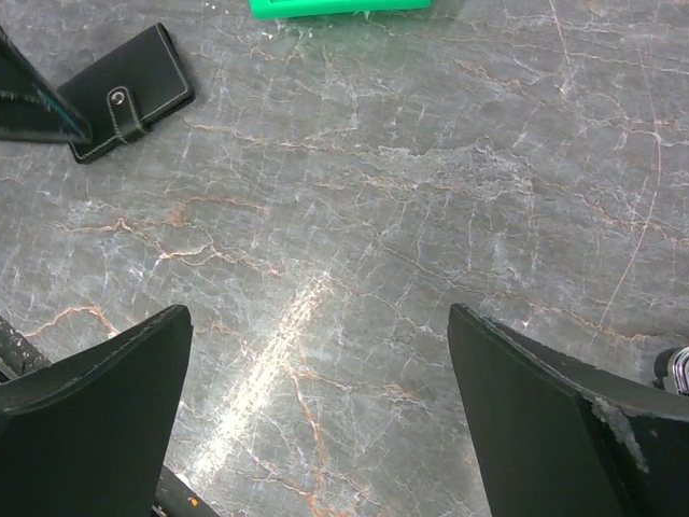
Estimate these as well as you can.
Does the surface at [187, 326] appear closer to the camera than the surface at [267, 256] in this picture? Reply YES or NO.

YES

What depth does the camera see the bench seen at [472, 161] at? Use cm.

28.9 cm

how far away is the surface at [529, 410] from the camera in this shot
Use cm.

9.3 cm

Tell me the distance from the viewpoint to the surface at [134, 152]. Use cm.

34.5 cm

